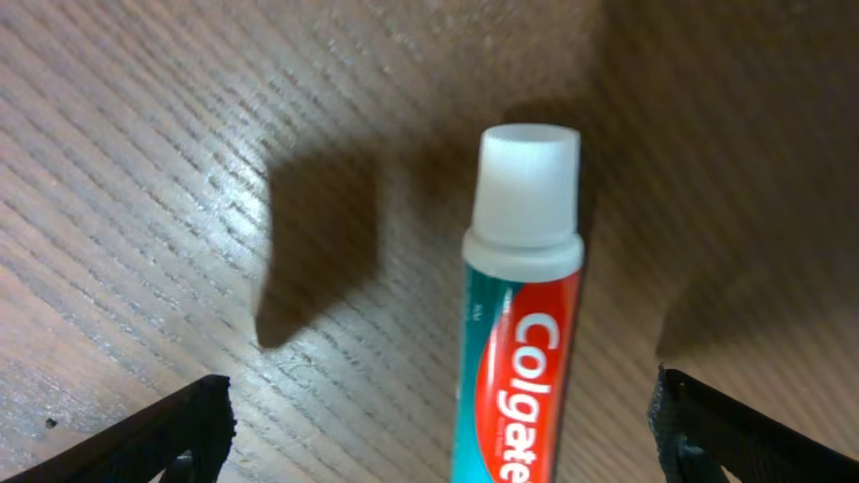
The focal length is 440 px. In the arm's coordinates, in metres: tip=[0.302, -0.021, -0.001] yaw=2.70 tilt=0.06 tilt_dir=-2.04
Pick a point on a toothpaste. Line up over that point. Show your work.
Toothpaste: at (522, 334)
Spot straight below the gripper: (428, 360)
Error right in the image ≈ 0.017 m
Error up in the image ≈ 0.022 m
Image right, in the arm's axes = (cos(yaw), sin(yaw)) = (cos(2.70), sin(2.70)) = (-0.904, 0.427)
Image up, in the arm's axes = (-sin(yaw), cos(yaw)) = (-0.427, -0.904)
Move = error right × image right + error up × image up = 0.017 × (-0.904, 0.427) + 0.022 × (-0.427, -0.904) = (-0.025, -0.013) m
Goal = tip + move = (0.302, -0.021) + (-0.025, -0.013) = (0.277, -0.034) m
Distance to move = √((-0.025)² + (-0.013)²) = 0.028 m
Lined up to begin with (within 0.02 m)? 0.028 ≥ 0.02, so no
